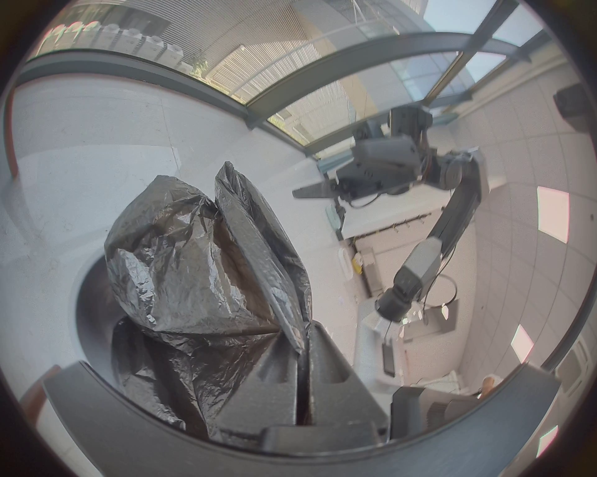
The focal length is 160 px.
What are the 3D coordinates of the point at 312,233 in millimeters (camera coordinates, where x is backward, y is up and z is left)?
(-1478, 59, -137)

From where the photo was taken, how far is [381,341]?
1.092 ft

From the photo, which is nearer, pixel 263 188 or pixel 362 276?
pixel 263 188

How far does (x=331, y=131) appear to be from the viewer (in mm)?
1971

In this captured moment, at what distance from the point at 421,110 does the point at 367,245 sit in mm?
3543

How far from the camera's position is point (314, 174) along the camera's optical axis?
2420 millimetres

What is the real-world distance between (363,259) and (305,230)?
2.642 metres

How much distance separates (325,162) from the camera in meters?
2.781

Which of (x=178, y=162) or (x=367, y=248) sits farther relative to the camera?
(x=367, y=248)

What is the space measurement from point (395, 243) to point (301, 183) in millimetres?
2692

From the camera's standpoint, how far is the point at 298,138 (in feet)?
6.061

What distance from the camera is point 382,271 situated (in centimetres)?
348.4

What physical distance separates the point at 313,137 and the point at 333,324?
2.214 metres

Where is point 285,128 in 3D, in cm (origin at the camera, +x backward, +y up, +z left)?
(-147.1, 114.4, 12.7)

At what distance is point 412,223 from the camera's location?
2.985 metres

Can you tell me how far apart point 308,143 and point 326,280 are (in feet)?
6.165

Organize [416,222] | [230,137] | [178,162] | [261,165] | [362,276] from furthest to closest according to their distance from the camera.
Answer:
[362,276] → [416,222] → [261,165] → [230,137] → [178,162]

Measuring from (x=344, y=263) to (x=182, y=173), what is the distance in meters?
2.095

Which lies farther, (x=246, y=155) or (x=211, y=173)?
(x=246, y=155)

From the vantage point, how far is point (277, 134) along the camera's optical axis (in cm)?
137.9

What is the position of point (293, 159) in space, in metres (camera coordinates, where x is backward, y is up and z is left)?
(-1.684, 0.887, 0.047)

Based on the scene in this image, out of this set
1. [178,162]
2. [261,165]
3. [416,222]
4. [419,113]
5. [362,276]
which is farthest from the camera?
[362,276]

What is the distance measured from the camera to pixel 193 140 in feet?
1.757
